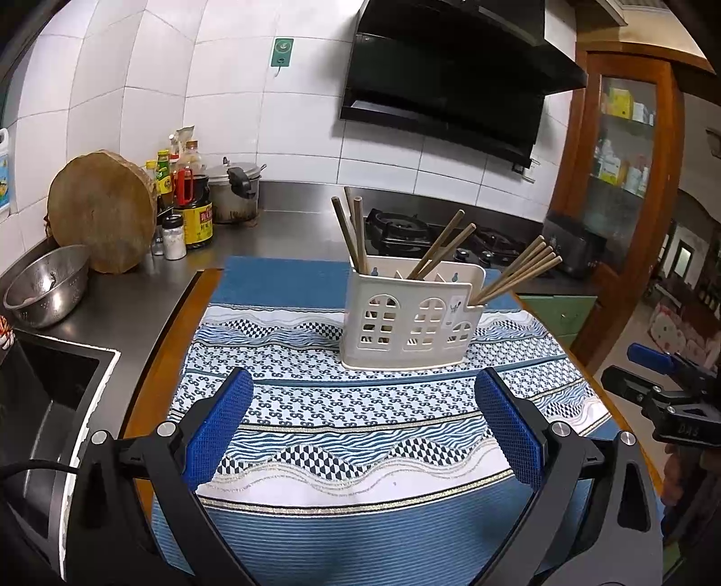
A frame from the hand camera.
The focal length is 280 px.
the spot at pixel (528,301) camera distance	83.5 cm
depth reading for the spot at pixel (270,496)	20.5 cm
est. distance the spot at pixel (337,418) to the spot at pixel (473,504)	19.0 cm
line length the spot at pixel (528,301) to the spot at pixel (465,425)	69.3 cm
extra depth of the spot at pixel (578,330) over the spot at pixel (337,418)	74.3 cm
measured depth of the spot at pixel (446,80)	80.5 cm
range to the spot at pixel (473,504)	21.7 cm
